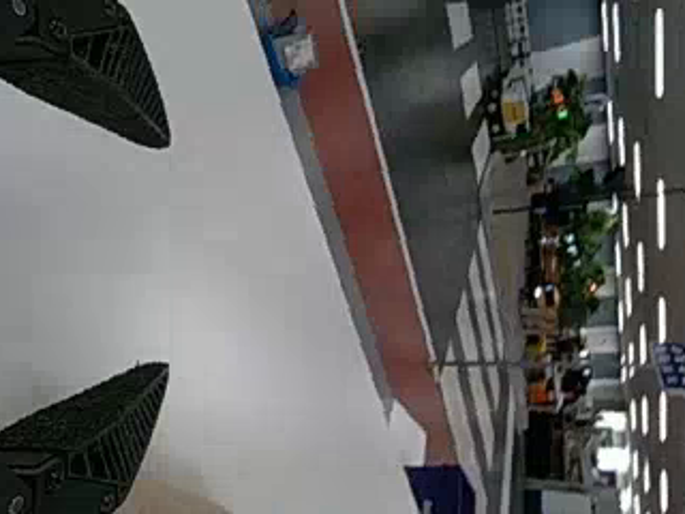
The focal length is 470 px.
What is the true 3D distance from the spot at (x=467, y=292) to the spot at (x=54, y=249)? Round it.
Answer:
521 centimeters
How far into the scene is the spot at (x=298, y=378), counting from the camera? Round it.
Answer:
49 centimeters
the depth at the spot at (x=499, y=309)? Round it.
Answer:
686 centimeters
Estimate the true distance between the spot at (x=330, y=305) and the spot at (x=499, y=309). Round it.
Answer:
676 centimeters
